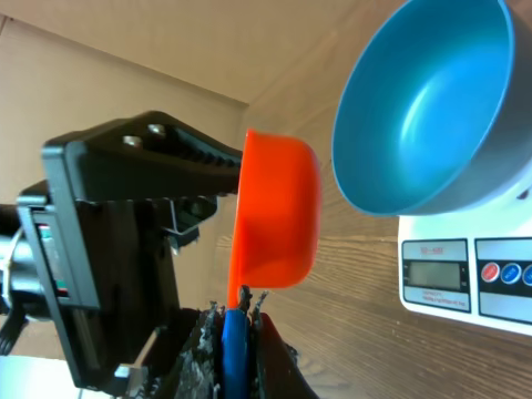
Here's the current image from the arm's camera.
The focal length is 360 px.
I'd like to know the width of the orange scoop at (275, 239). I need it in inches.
The orange scoop at (275, 239) measures 1.1in across.

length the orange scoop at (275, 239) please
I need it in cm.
Tip to tip, the orange scoop at (275, 239) measures about 5.3cm.

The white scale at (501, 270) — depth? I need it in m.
In this image, the depth of the white scale at (501, 270) is roughly 0.251m.

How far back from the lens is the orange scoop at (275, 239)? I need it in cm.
Measured from the camera, the orange scoop at (275, 239) is 11.6cm away.

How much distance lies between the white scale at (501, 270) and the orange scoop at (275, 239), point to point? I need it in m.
The 3D distance between the white scale at (501, 270) and the orange scoop at (275, 239) comes to 0.220m.

